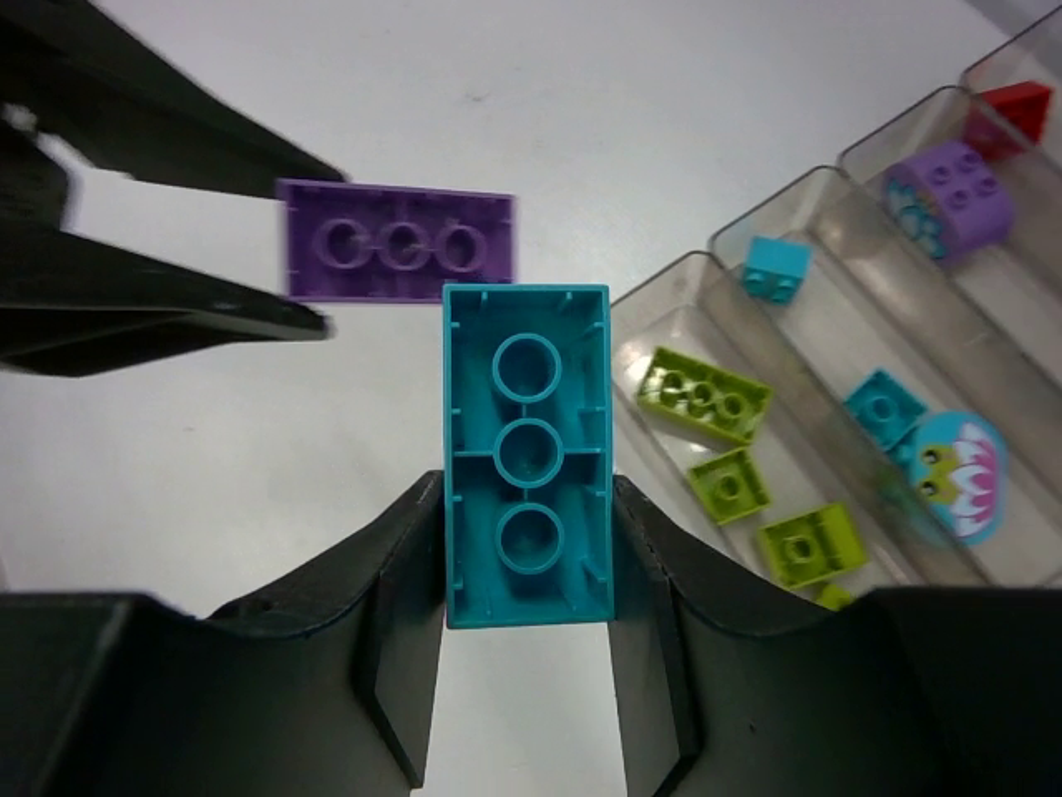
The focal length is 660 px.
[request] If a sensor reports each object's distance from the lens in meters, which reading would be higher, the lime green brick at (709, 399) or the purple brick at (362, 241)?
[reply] the lime green brick
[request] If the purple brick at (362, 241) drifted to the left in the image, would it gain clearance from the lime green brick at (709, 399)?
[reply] yes
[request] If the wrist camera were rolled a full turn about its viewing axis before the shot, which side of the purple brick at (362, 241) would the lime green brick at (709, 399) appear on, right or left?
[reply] right
